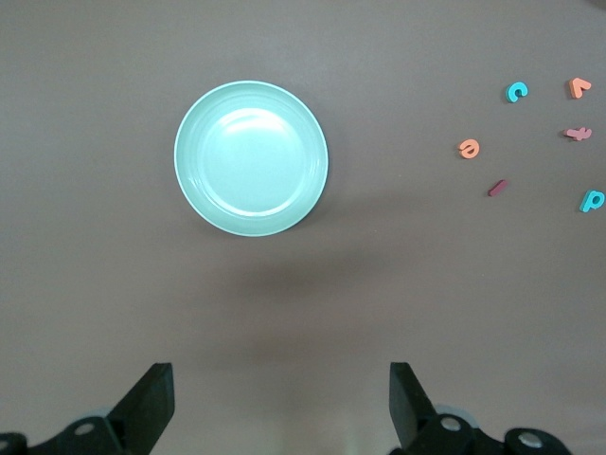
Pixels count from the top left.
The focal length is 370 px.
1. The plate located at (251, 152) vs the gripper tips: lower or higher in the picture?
higher
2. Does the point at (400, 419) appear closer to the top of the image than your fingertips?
no
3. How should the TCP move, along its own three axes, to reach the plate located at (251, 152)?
left: 6.3 cm / up: 13.9 cm / forward: 33.6 cm
